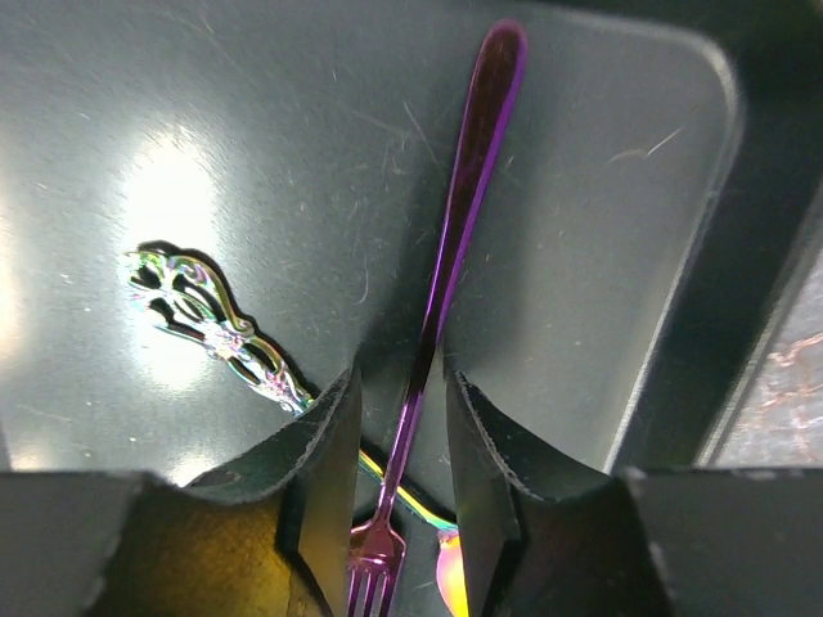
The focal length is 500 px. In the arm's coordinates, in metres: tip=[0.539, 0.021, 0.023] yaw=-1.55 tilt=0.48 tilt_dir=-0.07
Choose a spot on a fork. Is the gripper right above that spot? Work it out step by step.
Fork: pixel (378, 546)
Going straight down, the gripper lands at: (401, 366)
Offset right in the picture ≈ -0.009 m
Offset up in the picture ≈ -0.071 m
Picture right, in the arm's axes = (cos(yaw), sin(yaw)) = (cos(-1.55), sin(-1.55)) = (0.021, -1.000)
Picture up, in the arm's axes = (-sin(yaw), cos(yaw)) = (1.000, 0.021)
Move = offset right · picture right + offset up · picture up = -0.009 · (0.021, -1.000) + (-0.071) · (1.000, 0.021) = (-0.071, 0.008) m
New position = tip + move = (0.539, 0.021) + (-0.071, 0.008) = (0.468, 0.029) m
Length of the move = √((-0.071)² + 0.008²) = 0.071 m
Lined up (within 0.02 m)? 0.071 ≥ 0.02, so no
